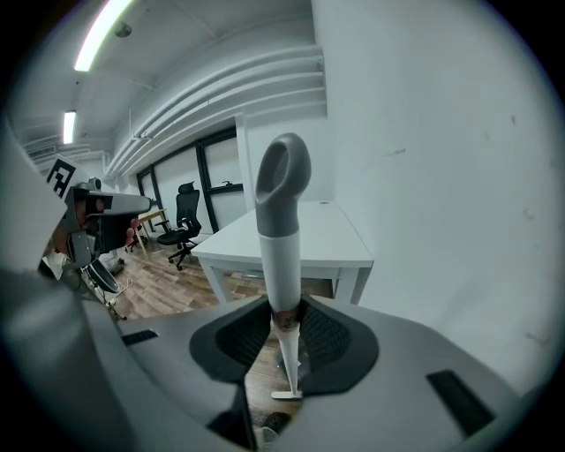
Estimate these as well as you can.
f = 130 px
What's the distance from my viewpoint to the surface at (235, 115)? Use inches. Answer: Its depth is about 50.7 inches.
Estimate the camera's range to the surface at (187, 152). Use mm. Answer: Around 1891 millimetres.
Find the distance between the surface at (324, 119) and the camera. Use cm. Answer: 115.8 centimetres.
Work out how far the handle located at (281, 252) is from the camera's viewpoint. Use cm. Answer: That's 6.8 centimetres.
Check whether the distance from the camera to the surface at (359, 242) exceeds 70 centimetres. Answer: No
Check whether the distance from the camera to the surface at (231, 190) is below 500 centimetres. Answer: Yes
